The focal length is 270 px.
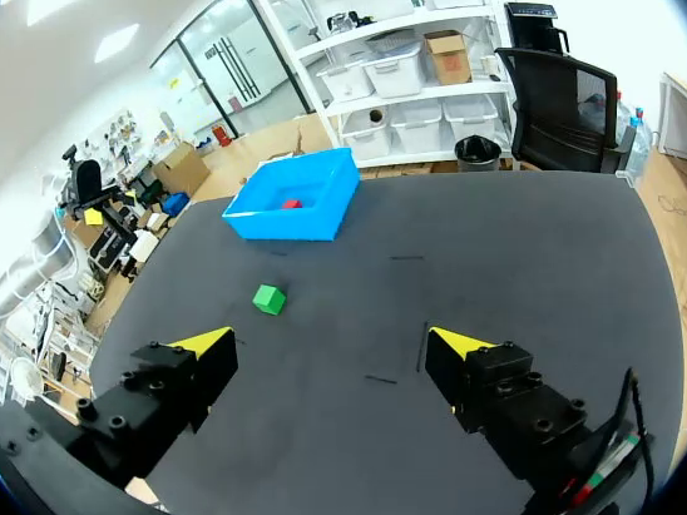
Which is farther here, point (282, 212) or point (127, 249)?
point (127, 249)

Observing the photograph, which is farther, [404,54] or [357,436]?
[404,54]

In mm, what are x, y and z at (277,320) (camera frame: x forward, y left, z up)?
(360, 92, -89)

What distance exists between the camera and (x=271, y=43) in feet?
8.296

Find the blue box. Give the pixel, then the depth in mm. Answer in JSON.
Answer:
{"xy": [319, 219], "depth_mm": 382}

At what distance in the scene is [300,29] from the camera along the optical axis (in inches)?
88.61

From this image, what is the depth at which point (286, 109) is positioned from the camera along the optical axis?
3.289 meters

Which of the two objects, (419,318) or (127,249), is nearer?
(419,318)

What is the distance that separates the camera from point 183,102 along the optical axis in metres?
3.215

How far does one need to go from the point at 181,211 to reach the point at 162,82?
8.448 ft

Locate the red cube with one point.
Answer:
(291,204)

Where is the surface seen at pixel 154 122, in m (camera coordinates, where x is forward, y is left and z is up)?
(3.064, 3.071, 2.133)

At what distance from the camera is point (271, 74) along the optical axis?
9.607 feet

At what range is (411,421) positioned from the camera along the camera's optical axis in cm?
21.6

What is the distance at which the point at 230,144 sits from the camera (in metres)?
3.591

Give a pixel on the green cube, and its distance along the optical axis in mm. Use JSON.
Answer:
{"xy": [268, 298], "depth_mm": 351}

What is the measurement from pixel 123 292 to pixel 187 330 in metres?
2.813

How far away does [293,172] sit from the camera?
0.534m

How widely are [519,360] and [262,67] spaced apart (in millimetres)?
4013

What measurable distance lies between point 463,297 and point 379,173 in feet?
5.014
